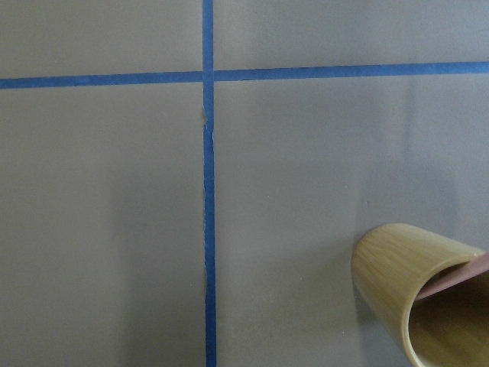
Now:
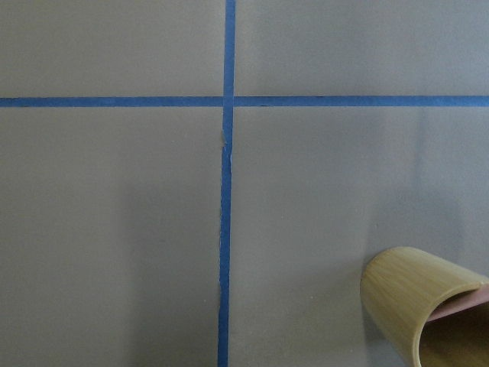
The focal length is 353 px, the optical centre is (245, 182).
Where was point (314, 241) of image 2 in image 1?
[302, 221]
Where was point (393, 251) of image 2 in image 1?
[384, 228]
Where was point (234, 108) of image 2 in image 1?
[215, 83]
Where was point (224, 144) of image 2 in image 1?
[205, 122]
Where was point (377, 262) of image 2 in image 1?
[367, 240]
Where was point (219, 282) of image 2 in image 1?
[205, 266]
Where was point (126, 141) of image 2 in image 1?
[102, 121]
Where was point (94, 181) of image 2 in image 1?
[71, 165]
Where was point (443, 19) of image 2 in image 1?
out of view
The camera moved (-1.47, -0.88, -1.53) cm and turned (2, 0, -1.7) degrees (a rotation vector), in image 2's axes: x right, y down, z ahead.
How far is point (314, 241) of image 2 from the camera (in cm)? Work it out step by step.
Match in image 1: (302, 221)
Lens distortion: small
Without the rotation = (302, 221) rotated by (-2, 0, 1.7) degrees = (301, 235)
Parallax in x = 301 − 314 = -13 px
Pixels from centre = 301 − 245 = 56 px
Depth = (focal length × move right − pixels from centre × move ahead) / parallax = (353 × (-1.47) − 56 × (-1.53)) / (-13) = (-518.91 − (-85.68)) / (-13) = -433.23 / (-13) = 33.3 cm
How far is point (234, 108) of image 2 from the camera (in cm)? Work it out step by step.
Match in image 1: (215, 83)
Lens distortion: small
Without the rotation = (215, 83) rotated by (-2, 0, 1.7) degrees = (218, 95)
Parallax in x = 218 − 234 = -16 px
Pixels from centre = 218 − 245 = -27 px
Depth = (focal length × move right − pixels from centre × move ahead) / parallax = (353 × (-1.47) − (-27) × (-1.53)) / (-16) = (-518.91 − 41.31) / (-16) = -560.22 / (-16) = 35.0 cm
